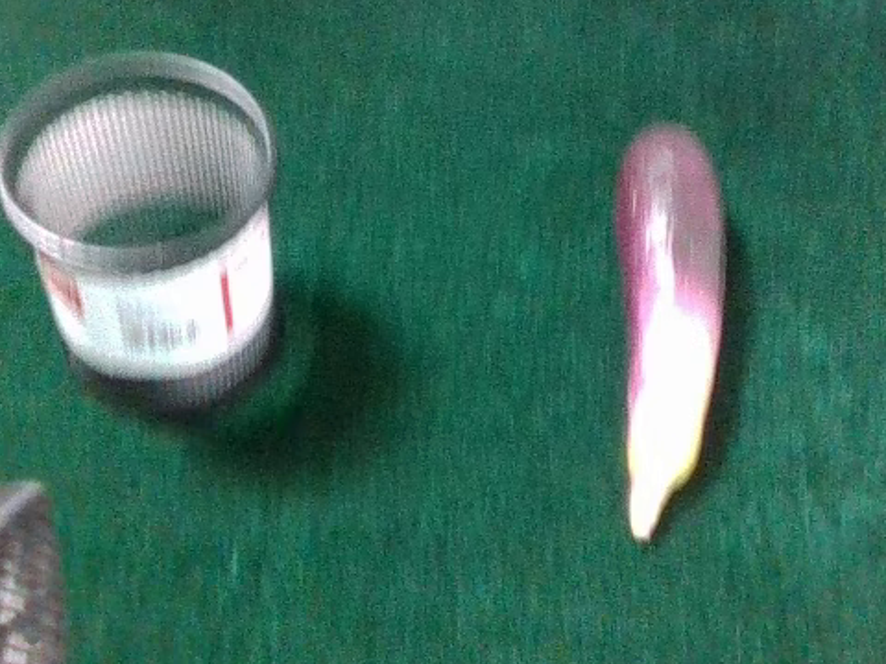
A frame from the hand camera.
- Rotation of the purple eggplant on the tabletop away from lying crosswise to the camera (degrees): 87
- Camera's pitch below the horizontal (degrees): 56
